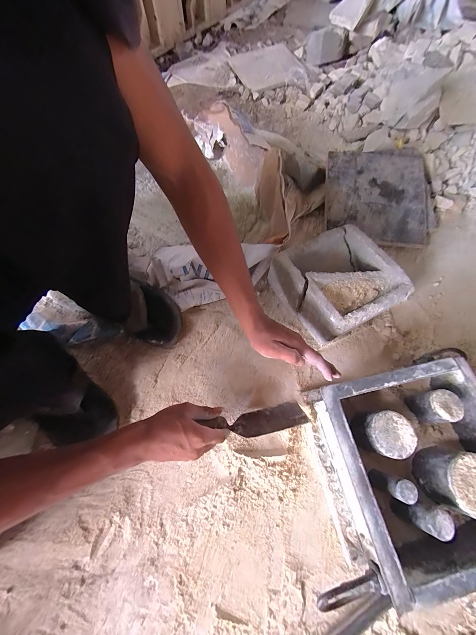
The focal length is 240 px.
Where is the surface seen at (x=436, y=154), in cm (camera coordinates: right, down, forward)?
(57.5, -47.1, 68.2)

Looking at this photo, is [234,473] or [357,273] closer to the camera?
[234,473]

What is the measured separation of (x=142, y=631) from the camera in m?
0.332

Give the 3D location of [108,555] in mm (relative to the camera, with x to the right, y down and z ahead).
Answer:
(-202, 370, 367)

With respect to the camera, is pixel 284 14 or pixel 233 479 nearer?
pixel 233 479

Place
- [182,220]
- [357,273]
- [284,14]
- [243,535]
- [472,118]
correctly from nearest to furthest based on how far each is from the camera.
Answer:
[182,220], [243,535], [357,273], [472,118], [284,14]

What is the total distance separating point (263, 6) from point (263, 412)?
6.216 ft

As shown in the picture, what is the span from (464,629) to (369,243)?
2.009 ft

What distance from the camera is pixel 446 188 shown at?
0.680m

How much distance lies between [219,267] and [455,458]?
0.411 meters

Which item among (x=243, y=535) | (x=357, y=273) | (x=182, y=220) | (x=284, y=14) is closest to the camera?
(x=182, y=220)

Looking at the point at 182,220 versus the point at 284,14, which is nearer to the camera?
the point at 182,220

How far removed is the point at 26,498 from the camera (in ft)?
0.822

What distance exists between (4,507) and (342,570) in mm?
453

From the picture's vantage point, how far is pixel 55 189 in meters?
0.257

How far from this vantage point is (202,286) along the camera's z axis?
518 mm

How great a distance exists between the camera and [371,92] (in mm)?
780

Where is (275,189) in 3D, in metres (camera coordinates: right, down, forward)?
(0.080, -0.274, 0.506)

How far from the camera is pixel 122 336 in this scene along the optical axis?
511 millimetres

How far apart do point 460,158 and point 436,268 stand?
0.388m

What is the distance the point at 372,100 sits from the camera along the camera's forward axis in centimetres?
76.6

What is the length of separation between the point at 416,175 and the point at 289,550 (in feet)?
2.902

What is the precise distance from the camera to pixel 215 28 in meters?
1.063
